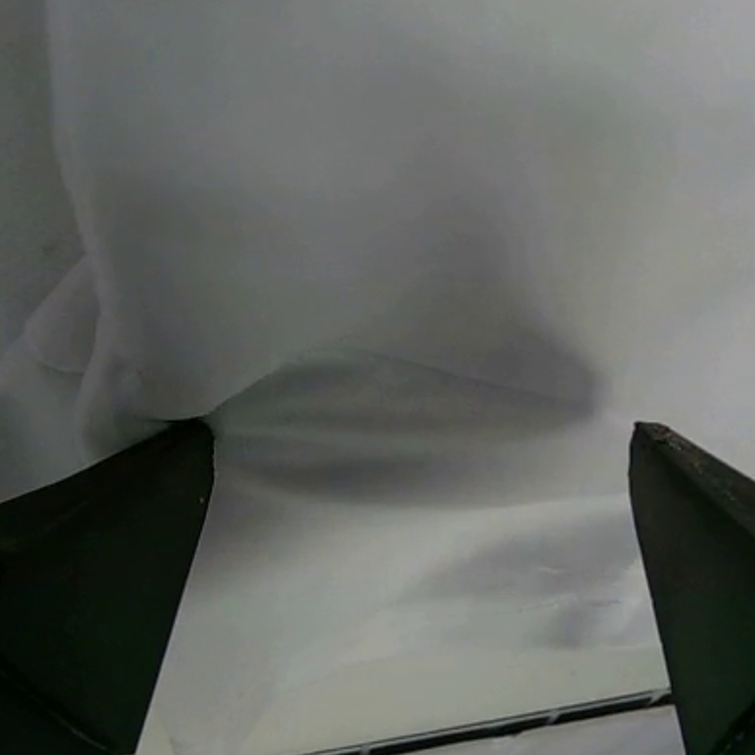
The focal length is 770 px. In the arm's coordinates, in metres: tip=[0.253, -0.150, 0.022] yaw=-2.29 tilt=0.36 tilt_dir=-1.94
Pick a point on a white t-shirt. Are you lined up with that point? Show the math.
White t-shirt: pixel (475, 133)
Going straight down, the gripper lands at: (396, 397)
Error right in the picture: about 0.016 m
Error up in the picture: about 0.055 m
Picture right, in the arm's axes = (cos(yaw), sin(yaw)) = (cos(-2.29), sin(-2.29)) = (-0.659, -0.752)
Picture up, in the arm's axes = (-sin(yaw), cos(yaw)) = (0.752, -0.659)
Move = error right * picture right + error up * picture up = 0.016 * (-0.659, -0.752) + 0.055 * (0.752, -0.659) = (0.031, -0.048) m
Goal = tip + move = (0.253, -0.150) + (0.031, -0.048) = (0.284, -0.198) m
Length of the move = sqrt(0.031^2 + (-0.048)^2) = 0.057 m
Lined up (within 0.02 m)? 0.057 >= 0.02, so no
